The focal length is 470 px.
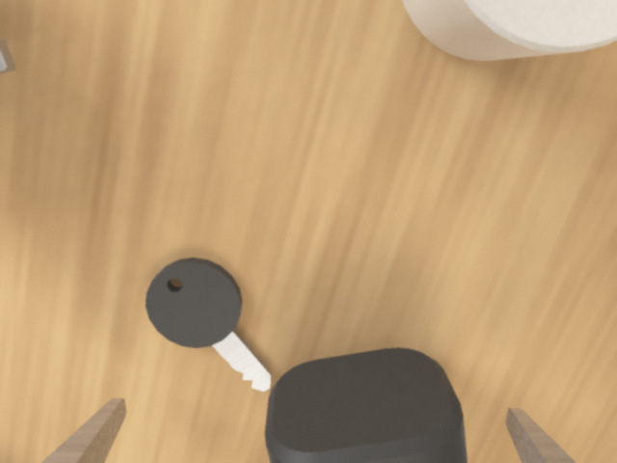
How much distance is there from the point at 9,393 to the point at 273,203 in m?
0.094

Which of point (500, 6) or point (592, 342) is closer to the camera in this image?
point (500, 6)

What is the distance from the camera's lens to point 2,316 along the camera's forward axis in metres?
0.127

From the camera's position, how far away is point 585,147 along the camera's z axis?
0.376 feet

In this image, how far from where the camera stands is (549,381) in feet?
0.443

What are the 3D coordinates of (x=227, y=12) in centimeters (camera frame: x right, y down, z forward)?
(-1.8, -4.9, 10.5)

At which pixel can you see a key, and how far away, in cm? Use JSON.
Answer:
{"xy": [203, 313], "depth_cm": 12.3}

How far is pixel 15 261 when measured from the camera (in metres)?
0.122

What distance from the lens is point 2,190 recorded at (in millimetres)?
116

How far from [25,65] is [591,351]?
162mm

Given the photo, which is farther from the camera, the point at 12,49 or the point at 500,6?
the point at 12,49

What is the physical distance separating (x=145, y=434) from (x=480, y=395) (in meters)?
0.099

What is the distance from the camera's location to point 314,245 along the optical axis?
12.2 cm

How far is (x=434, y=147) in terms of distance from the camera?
0.375 ft

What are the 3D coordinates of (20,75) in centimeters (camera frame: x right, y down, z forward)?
(-6.6, -3.6, 10.8)

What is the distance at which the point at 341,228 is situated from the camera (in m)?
0.120

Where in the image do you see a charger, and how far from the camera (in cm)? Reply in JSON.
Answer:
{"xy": [365, 411], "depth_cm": 10.6}

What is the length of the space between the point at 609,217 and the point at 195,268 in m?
0.106

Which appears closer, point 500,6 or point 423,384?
point 500,6
